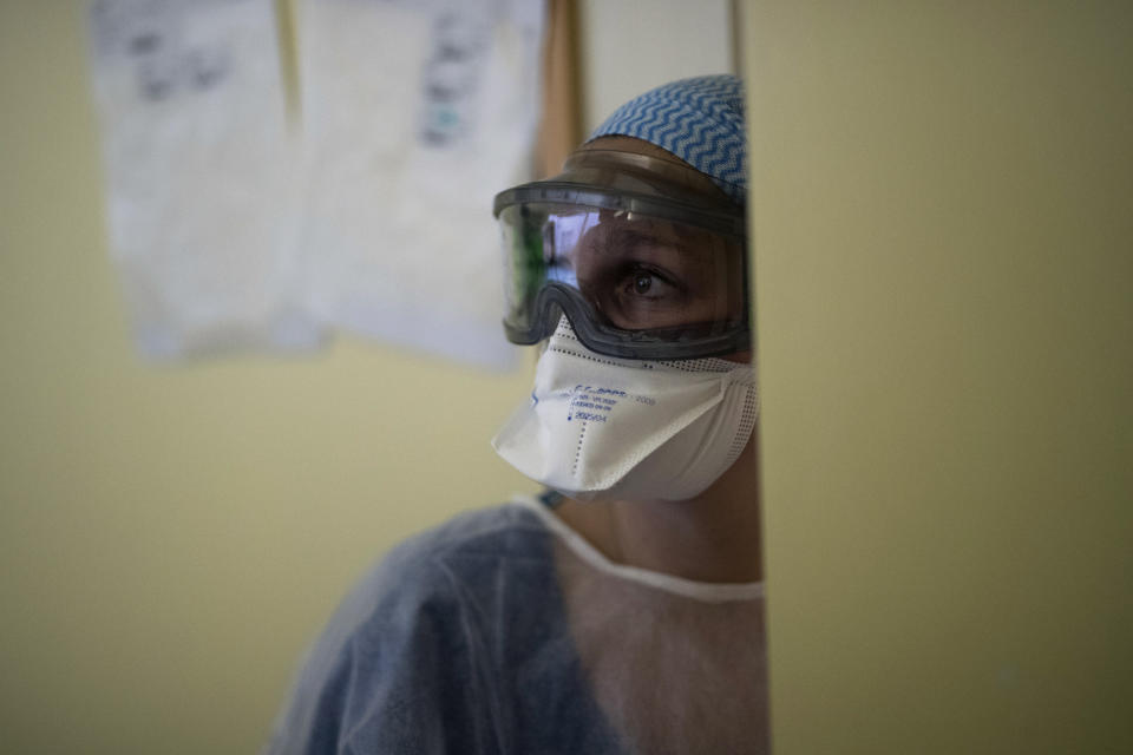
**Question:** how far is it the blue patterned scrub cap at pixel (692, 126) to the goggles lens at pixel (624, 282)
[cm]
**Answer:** 10.0

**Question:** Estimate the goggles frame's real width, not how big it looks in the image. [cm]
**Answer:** 16.0

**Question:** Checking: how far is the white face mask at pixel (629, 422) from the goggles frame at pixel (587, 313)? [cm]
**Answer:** 7.2

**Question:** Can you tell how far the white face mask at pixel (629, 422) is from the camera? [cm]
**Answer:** 58.3

